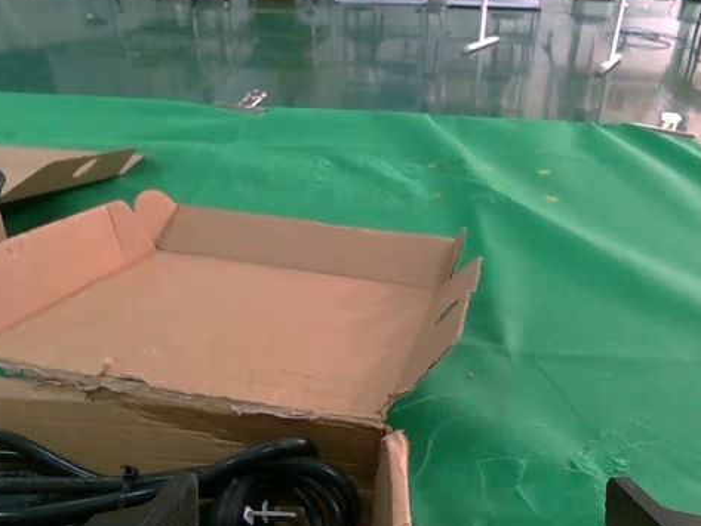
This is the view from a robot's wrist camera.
Operator: Checking: how far is the spot at pixel (14, 175) from my camera right now, in m? Number only.
Robot: 0.448
Operator: Tell me if the spot at pixel (417, 206) is beyond 1 m from the camera. Reply YES or NO.
Robot: NO.
Operator: From this vantage point, how far off is the spot at pixel (517, 100), in m? Number only.
Robot: 2.952
Operator: Ranking the spot at pixel (507, 77) and the spot at pixel (319, 166) by distance from the camera, which comes out farther?
Robot: spot at pixel (507, 77)
Operator: Of the spot at pixel (375, 491) and the spot at pixel (125, 102), which one is farther from the camera?
Robot: spot at pixel (125, 102)
